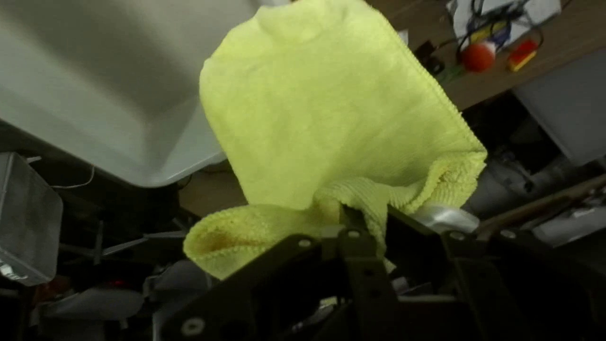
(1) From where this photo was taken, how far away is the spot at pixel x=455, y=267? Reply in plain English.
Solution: Around 0.10 m.
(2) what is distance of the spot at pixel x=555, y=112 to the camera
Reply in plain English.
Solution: Roughly 1.20 m from the viewpoint.
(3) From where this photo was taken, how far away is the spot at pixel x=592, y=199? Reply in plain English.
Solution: The depth is 2.26 m.
